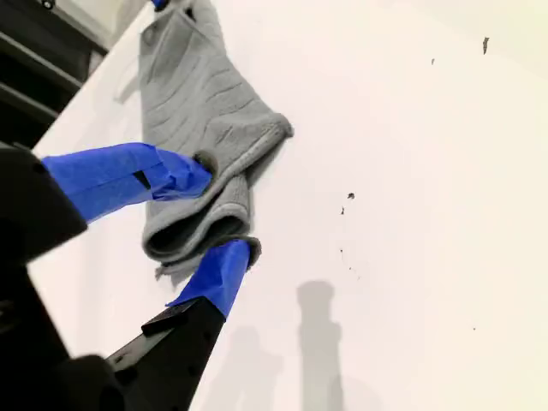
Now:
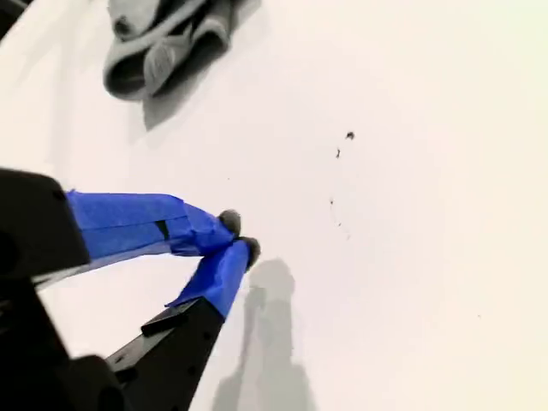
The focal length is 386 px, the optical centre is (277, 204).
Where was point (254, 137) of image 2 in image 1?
[269, 205]
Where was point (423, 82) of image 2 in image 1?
[404, 147]
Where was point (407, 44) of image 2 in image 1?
[387, 119]
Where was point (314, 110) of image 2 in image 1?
[318, 177]
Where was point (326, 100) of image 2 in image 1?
[327, 169]
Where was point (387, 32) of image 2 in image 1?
[370, 112]
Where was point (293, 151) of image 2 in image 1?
[304, 213]
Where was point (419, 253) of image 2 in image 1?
[421, 285]
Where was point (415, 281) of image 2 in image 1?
[422, 309]
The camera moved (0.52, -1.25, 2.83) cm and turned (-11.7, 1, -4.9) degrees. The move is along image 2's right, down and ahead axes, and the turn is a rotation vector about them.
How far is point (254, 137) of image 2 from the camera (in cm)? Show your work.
Match in image 1: (269, 205)
Lens distortion: small
Without the rotation = (269, 205) rotated by (11.7, -1, 4.9) degrees = (265, 124)
Disparity in y = 124 - 137 = -13 px
Pixels from centre = 124 - 204 = -80 px
Depth = (focal length * move down - pixels from centre * move ahead) / disparity = (386 * (-1.25) - (-80) * 2.83) / (-13) = (-482.5 - (-226.4)) / (-13) = -256.1 / (-13) = 19.7 cm
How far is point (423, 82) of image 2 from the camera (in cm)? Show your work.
Match in image 1: (404, 147)
Lens distortion: small
Without the rotation = (404, 147) rotated by (11.7, -1, 4.9) degrees = (411, 75)
Disparity in x = 411 - 423 = -12 px
Pixels from centre = 411 - 277 = 134 px
Depth = (focal length * move right - pixels from centre * move ahead) / disparity = (386 * 0.52 - 134 * 2.83) / (-12) = (200.72 - 379.22) / (-12) = -178.5 / (-12) = 14.9 cm
